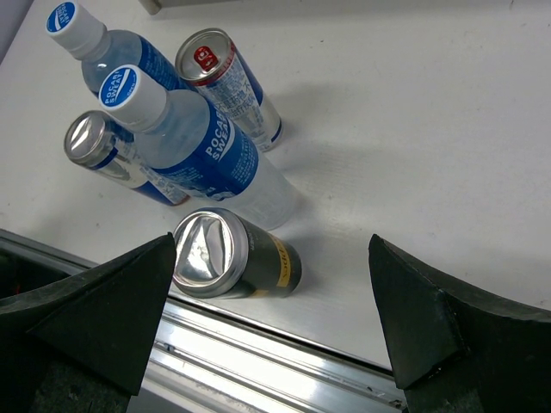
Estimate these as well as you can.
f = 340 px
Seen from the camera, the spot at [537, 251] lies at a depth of 26.9 centimeters.
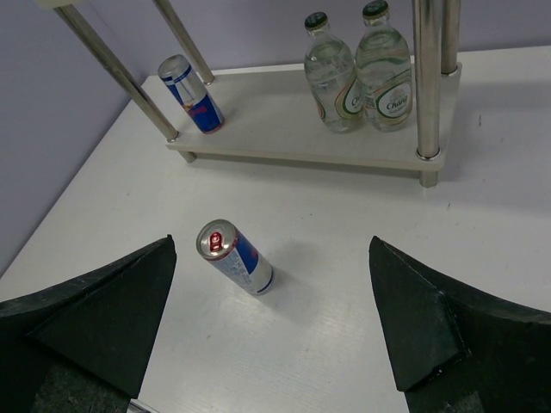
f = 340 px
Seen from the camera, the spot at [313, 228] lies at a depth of 50.8 centimeters.
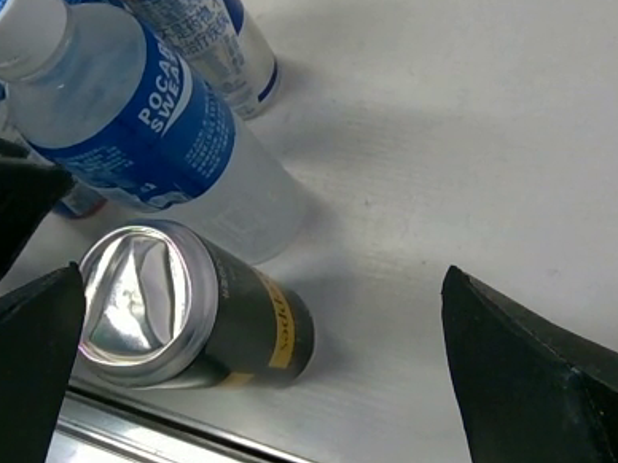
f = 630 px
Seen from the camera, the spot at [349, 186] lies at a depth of 35.0 centimeters.
